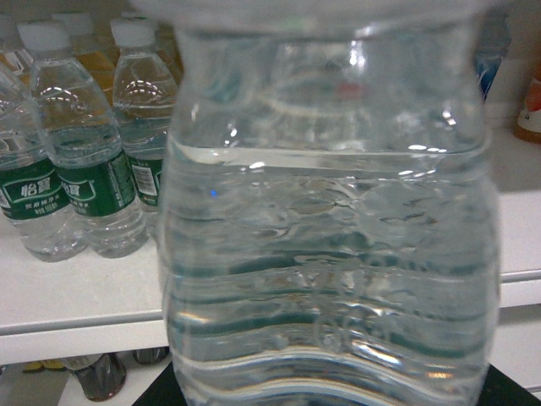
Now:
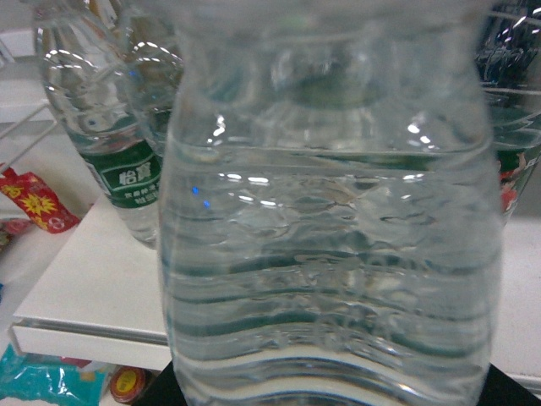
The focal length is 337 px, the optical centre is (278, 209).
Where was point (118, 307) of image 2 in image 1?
[14, 309]
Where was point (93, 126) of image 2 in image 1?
[0, 146]
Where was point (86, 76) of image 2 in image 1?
out of view
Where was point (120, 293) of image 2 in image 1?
[15, 299]
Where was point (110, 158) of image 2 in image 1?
[13, 173]
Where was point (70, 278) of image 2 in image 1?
out of view
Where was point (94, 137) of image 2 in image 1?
[0, 155]
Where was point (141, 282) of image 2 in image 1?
[37, 287]
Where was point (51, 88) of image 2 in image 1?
out of view
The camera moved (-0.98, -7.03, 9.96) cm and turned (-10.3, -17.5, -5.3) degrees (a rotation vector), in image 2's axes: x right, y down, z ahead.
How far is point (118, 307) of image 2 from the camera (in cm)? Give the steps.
Same point in image 1: (14, 309)
Lens distortion: small
Corrected for the turn = (14, 309) rotated by (10.3, 17.5, 5.3) degrees = (152, 219)
Parallax in y = 219 - 307 = -88 px
Pixels from centre = 219 - 209 = 10 px
Depth = (focal length · move down - pixels from centre · move ahead) / parallax = (337 · (-7.03) - 10 · 9.96) / (-88) = (-2369.11 - 99.6) / (-88) = -2468.71 / (-88) = 28.1 cm
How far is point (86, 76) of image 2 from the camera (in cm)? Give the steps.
Same point in image 1: out of view, so can't triangulate
Depth by eye ≈ 21.0 cm
